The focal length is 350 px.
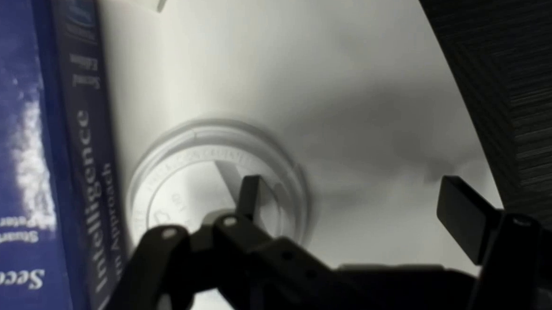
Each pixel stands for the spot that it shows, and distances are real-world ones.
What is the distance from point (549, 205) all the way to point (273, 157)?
1129 millimetres

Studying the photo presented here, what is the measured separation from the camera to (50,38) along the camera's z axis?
0.12m

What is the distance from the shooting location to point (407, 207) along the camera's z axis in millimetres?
184

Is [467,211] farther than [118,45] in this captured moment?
No

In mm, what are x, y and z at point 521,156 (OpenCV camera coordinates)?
(682, 4, 950)

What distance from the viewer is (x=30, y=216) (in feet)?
0.42

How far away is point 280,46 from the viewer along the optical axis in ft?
0.55

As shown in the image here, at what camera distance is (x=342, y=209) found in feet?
0.60

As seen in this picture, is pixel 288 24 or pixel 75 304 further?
pixel 288 24

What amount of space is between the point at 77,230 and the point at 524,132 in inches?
43.77

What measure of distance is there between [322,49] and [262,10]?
0.03 m

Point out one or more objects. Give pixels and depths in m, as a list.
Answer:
- blue book (16,120): 0.125 m
- small round white plastic lid (186,186): 0.162 m

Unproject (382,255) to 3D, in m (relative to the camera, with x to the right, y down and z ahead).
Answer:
(0.058, 0.054, 0.187)

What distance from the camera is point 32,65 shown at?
0.402ft

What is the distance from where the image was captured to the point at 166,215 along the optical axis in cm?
16.5

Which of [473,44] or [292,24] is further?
[473,44]

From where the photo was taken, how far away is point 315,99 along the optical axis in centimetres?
17.2

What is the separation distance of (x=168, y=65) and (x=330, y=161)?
0.09m
